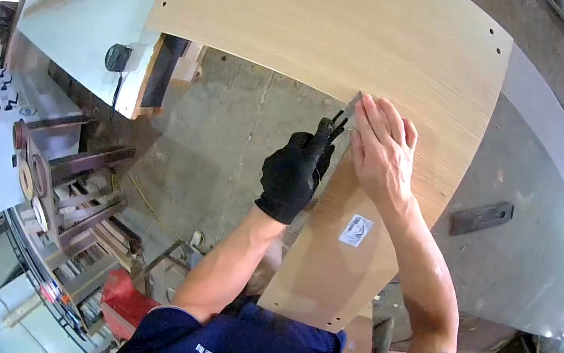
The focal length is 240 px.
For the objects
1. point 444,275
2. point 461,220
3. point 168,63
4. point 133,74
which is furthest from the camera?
point 168,63

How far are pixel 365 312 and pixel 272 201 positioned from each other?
4.265ft

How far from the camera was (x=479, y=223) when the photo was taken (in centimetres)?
35.8

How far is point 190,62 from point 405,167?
3.246ft

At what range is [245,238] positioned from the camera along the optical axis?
349 mm

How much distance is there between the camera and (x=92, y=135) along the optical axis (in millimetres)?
1400

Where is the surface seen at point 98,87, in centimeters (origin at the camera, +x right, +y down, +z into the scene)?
(-48.4, -22.3, 44.4)

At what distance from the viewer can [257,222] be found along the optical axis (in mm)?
356

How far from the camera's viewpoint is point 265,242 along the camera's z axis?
351 mm

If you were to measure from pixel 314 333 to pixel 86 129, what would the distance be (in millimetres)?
2050

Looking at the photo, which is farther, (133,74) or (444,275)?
(133,74)

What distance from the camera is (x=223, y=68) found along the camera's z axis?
1150 millimetres

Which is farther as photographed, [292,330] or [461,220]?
[292,330]

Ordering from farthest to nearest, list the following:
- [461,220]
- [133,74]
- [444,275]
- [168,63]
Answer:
[168,63], [133,74], [461,220], [444,275]

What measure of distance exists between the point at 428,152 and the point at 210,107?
3.718 feet

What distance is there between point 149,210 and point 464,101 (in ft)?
5.979

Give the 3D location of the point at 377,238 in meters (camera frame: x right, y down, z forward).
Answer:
(0.175, 0.118, 0.402)

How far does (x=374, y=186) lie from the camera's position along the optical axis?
0.325 m

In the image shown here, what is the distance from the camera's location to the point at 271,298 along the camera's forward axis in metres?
0.496

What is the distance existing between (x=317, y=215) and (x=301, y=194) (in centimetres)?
8.5

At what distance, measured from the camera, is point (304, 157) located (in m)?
0.341

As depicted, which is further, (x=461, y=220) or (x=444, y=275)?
(x=461, y=220)

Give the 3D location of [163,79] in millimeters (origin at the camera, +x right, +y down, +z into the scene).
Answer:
(-288, -228, 478)
